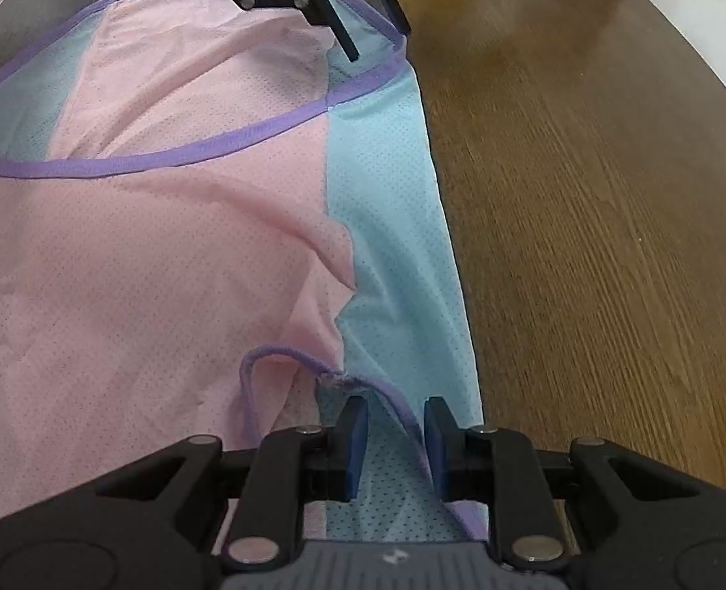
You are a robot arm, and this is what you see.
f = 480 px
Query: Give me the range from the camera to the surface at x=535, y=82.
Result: 32.0 centimetres
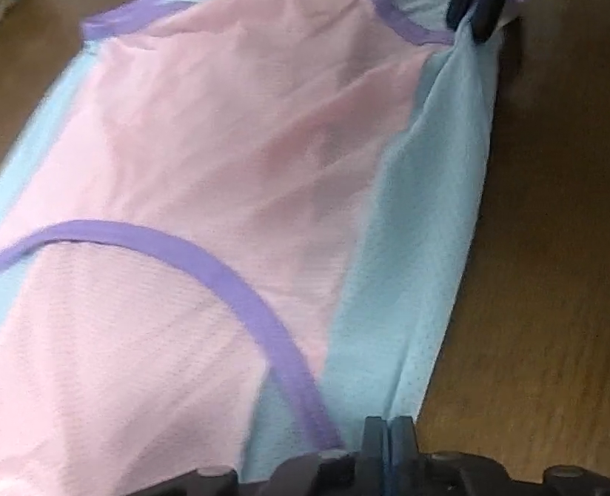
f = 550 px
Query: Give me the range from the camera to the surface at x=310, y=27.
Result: 27.2 centimetres
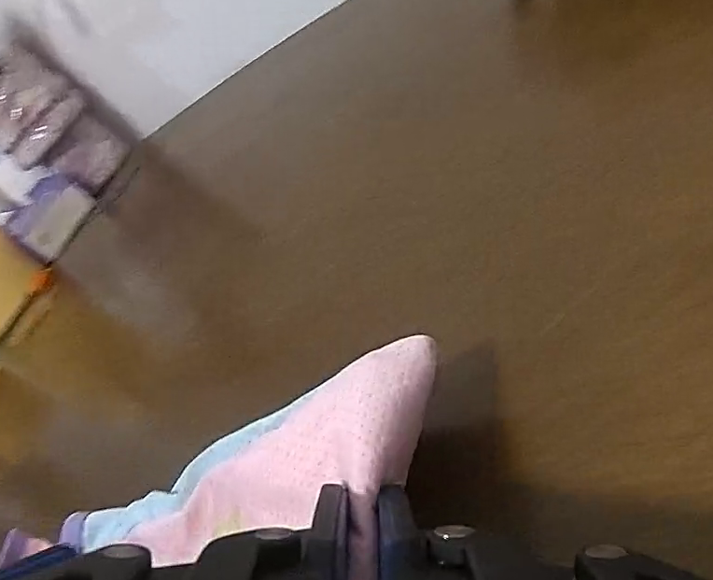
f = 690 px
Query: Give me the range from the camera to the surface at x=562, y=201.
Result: 24.8 centimetres
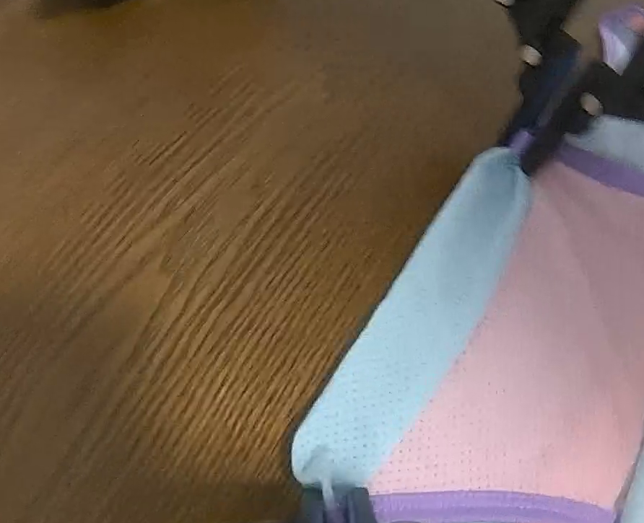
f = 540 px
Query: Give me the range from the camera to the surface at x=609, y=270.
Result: 21.4 centimetres
